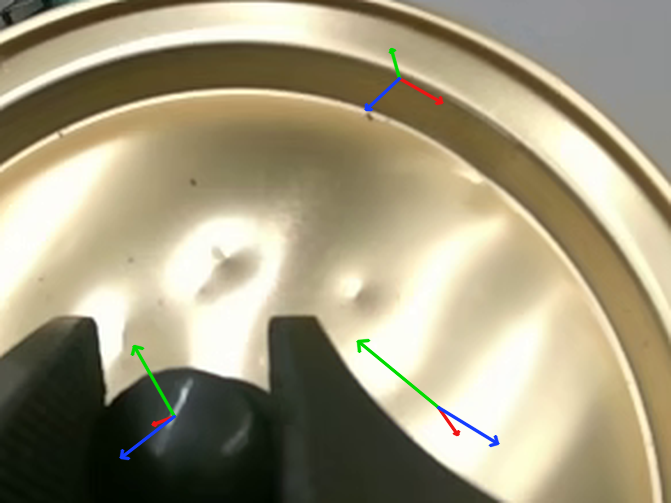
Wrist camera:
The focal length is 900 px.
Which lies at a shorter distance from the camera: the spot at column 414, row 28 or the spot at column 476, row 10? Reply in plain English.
The spot at column 414, row 28, I think.
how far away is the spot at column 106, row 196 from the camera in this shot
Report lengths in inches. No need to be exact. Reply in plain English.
I'd say 6 inches.
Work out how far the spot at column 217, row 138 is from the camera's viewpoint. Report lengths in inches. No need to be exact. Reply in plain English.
It's 6 inches away.
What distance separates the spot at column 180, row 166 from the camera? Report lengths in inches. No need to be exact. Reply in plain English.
Roughly 6 inches from the viewpoint.
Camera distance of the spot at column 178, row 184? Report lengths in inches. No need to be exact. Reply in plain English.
It's 6 inches away.
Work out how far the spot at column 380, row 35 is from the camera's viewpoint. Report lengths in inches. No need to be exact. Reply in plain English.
Approximately 6 inches.
